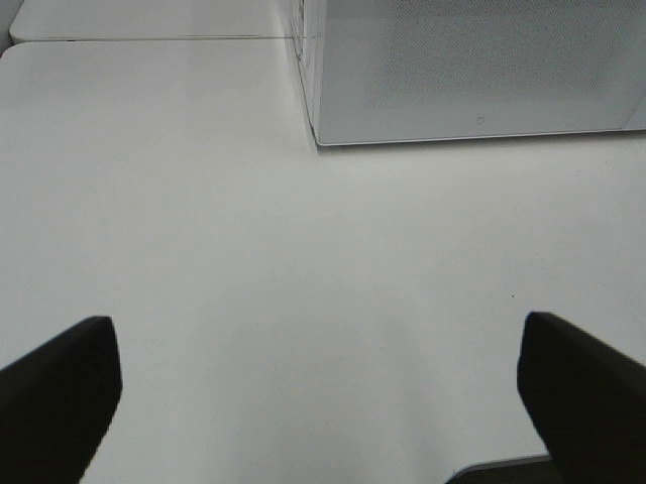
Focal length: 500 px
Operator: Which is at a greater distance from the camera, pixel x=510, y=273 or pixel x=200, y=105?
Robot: pixel x=200, y=105
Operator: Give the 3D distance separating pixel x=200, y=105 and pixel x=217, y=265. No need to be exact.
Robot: approximately 9 in
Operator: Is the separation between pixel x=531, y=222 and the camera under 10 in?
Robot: no
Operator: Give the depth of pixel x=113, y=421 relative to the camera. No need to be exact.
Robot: approximately 13 in
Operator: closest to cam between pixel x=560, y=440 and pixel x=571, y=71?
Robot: pixel x=560, y=440
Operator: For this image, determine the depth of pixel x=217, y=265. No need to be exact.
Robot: approximately 16 in
